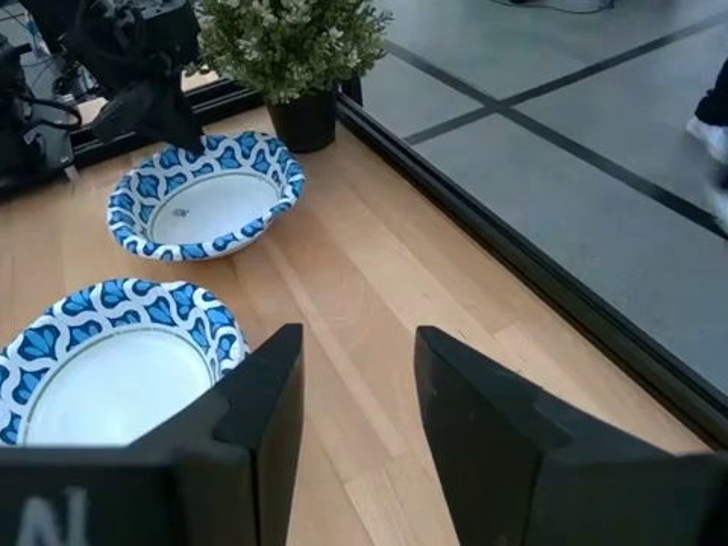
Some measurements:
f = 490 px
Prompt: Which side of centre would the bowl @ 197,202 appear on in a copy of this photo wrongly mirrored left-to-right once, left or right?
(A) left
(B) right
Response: B

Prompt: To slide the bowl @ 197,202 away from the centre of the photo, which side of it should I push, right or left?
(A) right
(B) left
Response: A

